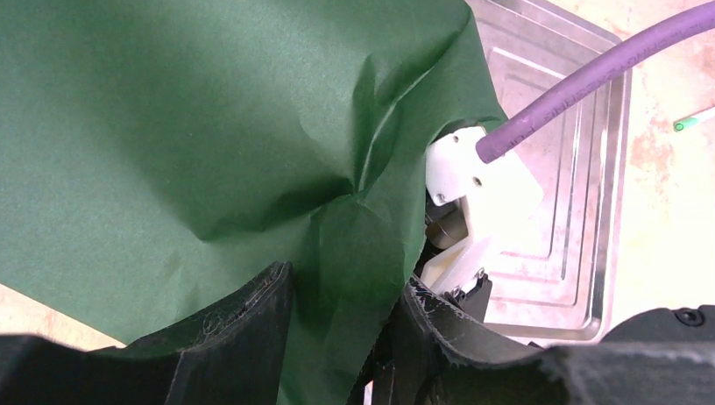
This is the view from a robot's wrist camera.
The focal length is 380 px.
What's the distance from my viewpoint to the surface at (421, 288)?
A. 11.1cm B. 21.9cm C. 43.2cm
A
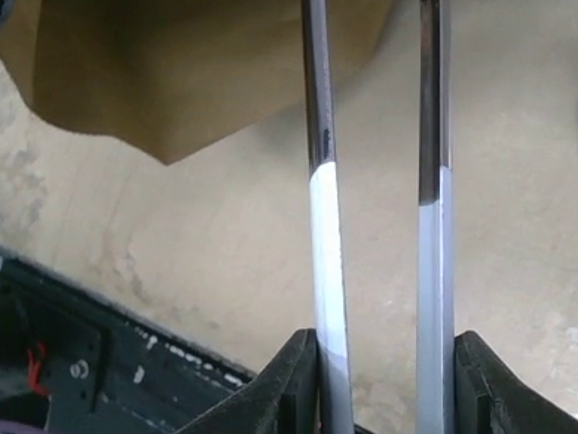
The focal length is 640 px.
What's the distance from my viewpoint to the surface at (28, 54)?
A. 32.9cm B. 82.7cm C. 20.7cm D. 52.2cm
A
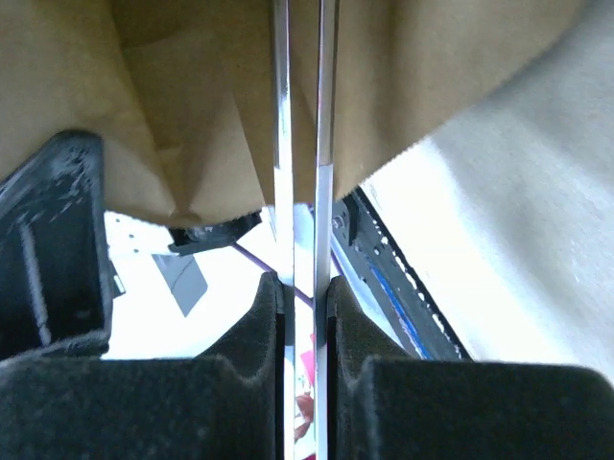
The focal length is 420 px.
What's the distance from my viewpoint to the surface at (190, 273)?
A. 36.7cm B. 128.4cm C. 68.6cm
B
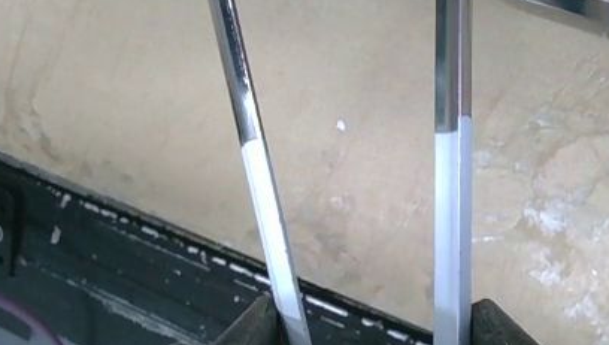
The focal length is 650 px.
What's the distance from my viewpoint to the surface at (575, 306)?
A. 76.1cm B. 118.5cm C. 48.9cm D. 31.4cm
D
